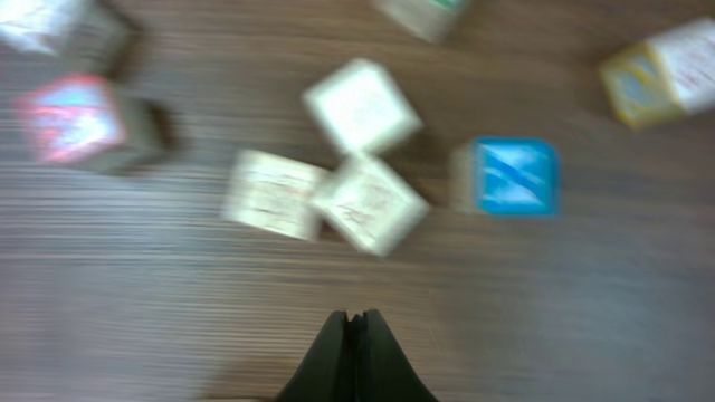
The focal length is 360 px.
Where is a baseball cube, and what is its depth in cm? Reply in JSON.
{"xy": [87, 123], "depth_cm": 14.6}
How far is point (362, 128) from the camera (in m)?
0.147
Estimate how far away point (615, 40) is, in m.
0.182
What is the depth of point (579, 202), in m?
0.177
